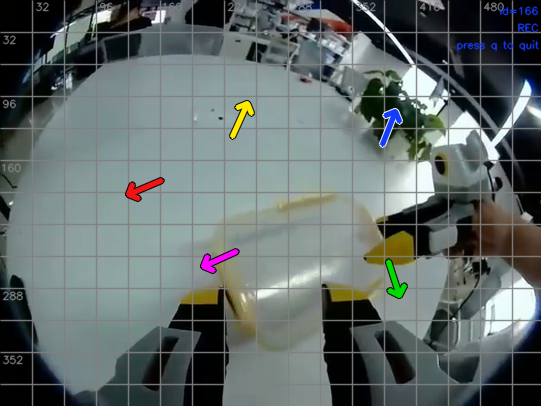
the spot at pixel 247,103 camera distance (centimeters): 37.9
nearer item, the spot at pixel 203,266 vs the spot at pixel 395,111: spot at pixel 203,266
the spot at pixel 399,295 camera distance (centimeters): 23.9
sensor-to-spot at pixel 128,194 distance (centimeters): 16.6
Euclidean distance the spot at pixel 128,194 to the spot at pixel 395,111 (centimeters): 68.1
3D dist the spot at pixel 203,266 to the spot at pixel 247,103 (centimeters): 37.2
